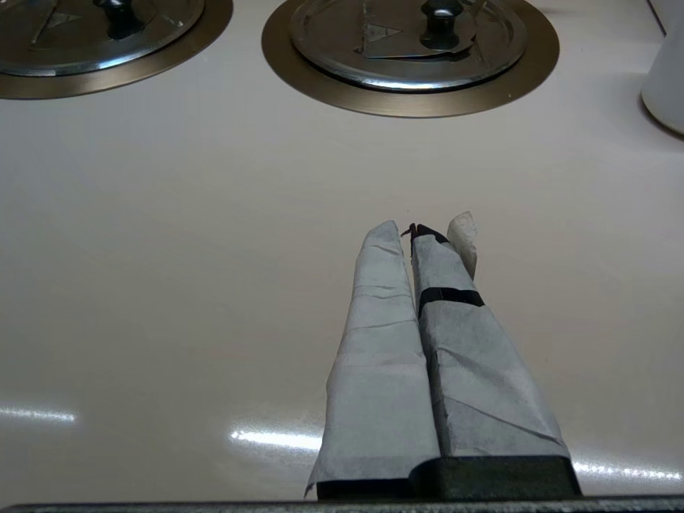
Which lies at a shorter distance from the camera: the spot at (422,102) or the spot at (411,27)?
the spot at (422,102)
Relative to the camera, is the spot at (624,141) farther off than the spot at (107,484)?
yes
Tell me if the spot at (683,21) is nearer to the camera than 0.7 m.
yes
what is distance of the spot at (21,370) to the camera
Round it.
0.26 m
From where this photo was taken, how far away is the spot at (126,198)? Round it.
0.33 m
